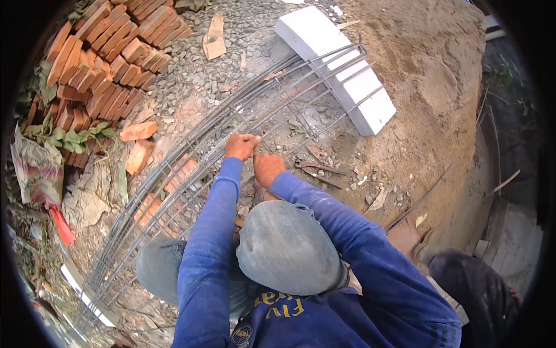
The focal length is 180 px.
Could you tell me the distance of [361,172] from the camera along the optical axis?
72.6 cm

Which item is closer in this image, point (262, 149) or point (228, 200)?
point (228, 200)

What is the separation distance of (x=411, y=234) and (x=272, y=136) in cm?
84.2

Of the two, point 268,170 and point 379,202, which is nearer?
point 268,170

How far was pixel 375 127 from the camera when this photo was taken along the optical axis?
1.952ft

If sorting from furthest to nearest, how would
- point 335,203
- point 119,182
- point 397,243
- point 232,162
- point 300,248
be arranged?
point 397,243, point 119,182, point 232,162, point 335,203, point 300,248

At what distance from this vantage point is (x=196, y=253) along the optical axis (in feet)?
0.91

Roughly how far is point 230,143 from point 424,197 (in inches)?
38.62

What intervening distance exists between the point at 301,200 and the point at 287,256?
205 mm

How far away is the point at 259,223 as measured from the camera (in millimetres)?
222

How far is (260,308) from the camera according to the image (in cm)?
27.4

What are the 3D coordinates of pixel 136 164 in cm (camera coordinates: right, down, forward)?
(-54.8, -7.7, 53.5)

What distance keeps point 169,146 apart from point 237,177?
39.7 centimetres

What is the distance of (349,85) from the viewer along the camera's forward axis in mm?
539

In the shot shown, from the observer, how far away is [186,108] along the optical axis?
0.59m

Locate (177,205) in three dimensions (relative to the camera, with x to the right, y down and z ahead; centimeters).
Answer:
(-40.4, 8.6, 64.6)

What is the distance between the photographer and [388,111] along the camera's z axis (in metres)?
0.59

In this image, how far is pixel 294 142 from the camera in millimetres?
650

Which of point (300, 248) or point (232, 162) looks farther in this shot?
point (232, 162)

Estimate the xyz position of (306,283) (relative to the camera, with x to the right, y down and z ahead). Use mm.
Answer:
(42, 140, 219)

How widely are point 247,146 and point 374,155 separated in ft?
1.93

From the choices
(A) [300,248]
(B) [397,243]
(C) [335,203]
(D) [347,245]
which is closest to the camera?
(A) [300,248]

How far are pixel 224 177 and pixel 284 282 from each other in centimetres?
26.6
